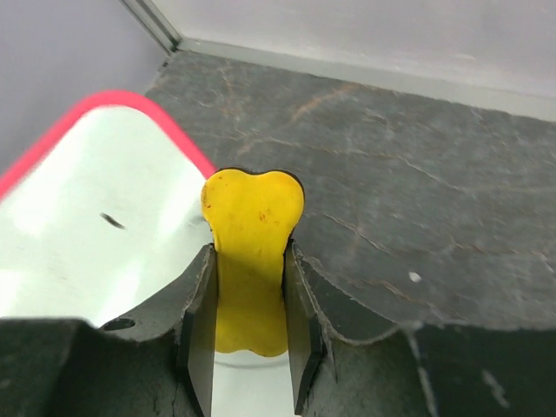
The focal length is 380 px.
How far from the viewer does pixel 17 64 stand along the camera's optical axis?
0.49 m

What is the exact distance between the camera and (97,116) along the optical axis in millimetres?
143

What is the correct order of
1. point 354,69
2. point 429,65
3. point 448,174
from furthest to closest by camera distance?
1. point 354,69
2. point 429,65
3. point 448,174

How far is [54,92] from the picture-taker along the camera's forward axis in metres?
0.53

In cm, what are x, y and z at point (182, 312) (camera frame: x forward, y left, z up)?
(8.0, 2.1, -2.2)

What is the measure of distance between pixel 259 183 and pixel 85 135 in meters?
0.07

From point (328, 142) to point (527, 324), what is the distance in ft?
0.70

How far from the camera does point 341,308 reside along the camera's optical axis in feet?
0.28

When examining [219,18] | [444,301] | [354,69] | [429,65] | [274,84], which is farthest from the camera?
[219,18]

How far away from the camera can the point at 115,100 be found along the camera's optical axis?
14.3cm

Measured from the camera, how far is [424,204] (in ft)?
0.97

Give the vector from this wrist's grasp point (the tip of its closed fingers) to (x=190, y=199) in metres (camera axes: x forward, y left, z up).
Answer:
(0.002, 0.026, 0.021)

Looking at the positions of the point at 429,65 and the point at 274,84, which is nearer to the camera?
the point at 429,65

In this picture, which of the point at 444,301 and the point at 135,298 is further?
the point at 444,301

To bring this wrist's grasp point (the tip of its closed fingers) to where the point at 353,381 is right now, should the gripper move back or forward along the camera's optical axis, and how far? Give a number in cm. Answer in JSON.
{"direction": "back", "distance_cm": 9.6}

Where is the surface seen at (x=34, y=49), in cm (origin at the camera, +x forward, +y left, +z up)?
(49.3, 33.4, 21.7)

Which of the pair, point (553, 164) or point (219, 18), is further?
point (219, 18)

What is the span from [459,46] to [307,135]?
14.7 centimetres

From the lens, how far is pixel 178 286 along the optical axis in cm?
9.8

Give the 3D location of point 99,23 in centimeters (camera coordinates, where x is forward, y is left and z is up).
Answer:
(54.1, 26.5, 27.4)

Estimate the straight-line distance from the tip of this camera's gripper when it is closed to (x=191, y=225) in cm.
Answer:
2.8

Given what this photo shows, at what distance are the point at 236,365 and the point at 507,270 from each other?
0.631 ft

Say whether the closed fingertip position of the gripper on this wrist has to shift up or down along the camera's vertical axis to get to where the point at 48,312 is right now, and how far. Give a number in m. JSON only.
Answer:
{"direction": "down", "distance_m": 0.028}

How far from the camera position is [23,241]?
151mm

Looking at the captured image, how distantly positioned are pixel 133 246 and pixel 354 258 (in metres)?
0.19

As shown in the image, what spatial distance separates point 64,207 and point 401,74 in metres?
0.32

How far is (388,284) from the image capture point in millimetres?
282
